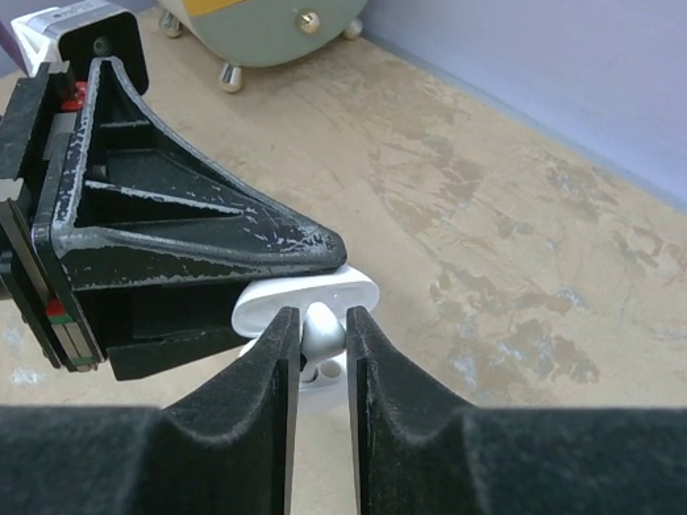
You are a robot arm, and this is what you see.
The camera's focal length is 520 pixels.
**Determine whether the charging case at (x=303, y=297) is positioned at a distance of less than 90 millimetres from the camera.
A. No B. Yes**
A. No

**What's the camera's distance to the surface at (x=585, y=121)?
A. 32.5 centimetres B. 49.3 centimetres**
B. 49.3 centimetres

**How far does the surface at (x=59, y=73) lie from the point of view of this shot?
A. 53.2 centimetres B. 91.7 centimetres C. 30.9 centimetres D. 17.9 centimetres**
D. 17.9 centimetres

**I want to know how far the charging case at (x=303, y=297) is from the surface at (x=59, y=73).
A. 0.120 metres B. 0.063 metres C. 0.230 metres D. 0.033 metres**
A. 0.120 metres

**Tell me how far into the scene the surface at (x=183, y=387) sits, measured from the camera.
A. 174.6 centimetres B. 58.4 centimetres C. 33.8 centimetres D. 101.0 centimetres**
C. 33.8 centimetres

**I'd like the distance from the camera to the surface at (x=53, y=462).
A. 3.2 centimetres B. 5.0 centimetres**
A. 3.2 centimetres

